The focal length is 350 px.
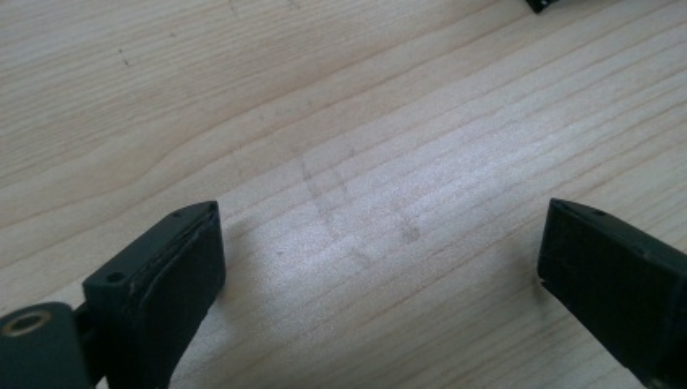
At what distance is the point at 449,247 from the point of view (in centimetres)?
10.5

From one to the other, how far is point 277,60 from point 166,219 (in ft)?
0.24

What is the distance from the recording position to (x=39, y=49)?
0.13 meters

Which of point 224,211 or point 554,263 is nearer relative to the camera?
point 554,263

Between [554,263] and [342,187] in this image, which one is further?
[342,187]

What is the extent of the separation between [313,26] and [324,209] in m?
0.07

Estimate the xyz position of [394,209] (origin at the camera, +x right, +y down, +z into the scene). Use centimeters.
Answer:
(1.6, 0.5, 10.9)

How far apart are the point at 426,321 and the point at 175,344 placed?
6.5cm

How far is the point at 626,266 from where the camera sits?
0.06 meters

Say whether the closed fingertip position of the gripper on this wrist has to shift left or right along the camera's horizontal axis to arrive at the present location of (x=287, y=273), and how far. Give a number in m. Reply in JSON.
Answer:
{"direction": "left", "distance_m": 0.026}

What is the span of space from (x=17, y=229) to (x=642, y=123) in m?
0.20

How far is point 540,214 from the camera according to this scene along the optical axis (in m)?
0.11

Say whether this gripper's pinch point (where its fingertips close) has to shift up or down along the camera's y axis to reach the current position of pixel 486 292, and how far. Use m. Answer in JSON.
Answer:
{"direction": "down", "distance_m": 0.021}

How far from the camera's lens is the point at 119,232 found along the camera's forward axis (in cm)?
10.8

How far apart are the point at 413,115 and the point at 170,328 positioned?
0.09m

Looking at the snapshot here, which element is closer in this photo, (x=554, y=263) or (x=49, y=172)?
(x=554, y=263)

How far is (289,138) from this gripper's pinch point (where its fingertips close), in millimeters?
38

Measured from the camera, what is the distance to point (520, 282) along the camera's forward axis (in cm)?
10.2

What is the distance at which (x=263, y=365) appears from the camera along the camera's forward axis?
0.319ft

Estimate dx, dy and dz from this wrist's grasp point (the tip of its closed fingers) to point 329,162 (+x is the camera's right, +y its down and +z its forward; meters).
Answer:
(-0.014, -0.018, 0.000)

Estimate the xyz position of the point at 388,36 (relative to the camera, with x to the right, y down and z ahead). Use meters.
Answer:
(0.016, -0.058, 0.128)

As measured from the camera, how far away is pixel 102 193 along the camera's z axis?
0.368 ft

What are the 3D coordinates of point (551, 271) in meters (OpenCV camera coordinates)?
(0.050, 0.018, 0.084)

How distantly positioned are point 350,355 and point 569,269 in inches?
2.33

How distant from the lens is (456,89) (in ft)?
0.40
